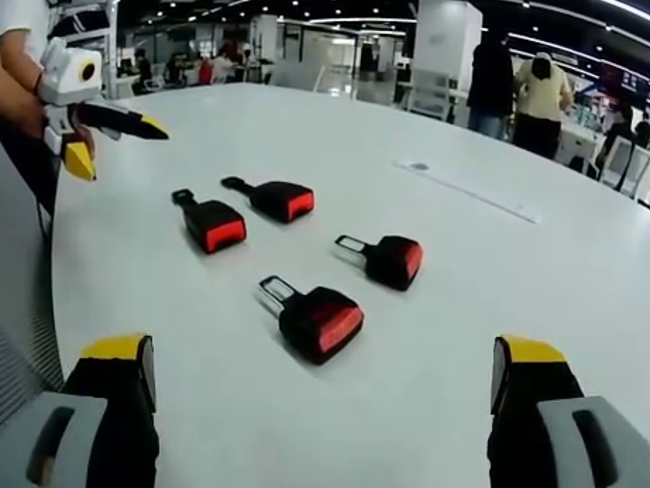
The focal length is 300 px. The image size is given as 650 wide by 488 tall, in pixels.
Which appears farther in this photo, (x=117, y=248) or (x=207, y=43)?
(x=207, y=43)

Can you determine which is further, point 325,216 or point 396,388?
point 325,216

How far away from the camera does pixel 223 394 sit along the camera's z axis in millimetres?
179

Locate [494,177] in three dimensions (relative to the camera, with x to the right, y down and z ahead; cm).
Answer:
(41.9, -15.5, 64.1)

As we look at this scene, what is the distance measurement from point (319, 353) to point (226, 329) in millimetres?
80

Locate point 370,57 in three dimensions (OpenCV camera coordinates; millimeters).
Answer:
(1007, -3949, 5439)

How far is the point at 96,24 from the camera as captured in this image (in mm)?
1385

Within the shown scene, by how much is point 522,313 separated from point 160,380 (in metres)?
0.34

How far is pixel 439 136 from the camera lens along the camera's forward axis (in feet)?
3.19

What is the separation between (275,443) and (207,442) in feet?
0.14

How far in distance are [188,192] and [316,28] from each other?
7114 mm

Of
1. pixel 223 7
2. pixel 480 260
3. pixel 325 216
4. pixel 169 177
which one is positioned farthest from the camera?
pixel 223 7

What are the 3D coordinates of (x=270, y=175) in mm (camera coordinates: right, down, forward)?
(-95, -118, 502)

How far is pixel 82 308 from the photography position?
209 mm

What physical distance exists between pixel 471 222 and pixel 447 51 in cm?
512.0

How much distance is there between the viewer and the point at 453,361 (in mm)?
217

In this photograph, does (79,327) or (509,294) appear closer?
(79,327)

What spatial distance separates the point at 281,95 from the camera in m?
1.33

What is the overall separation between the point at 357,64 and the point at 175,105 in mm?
5496

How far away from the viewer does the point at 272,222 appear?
373 mm

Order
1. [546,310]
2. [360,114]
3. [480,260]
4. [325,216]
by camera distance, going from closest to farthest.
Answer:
[546,310] < [480,260] < [325,216] < [360,114]

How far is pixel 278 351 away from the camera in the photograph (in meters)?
0.22

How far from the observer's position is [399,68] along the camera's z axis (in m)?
4.83
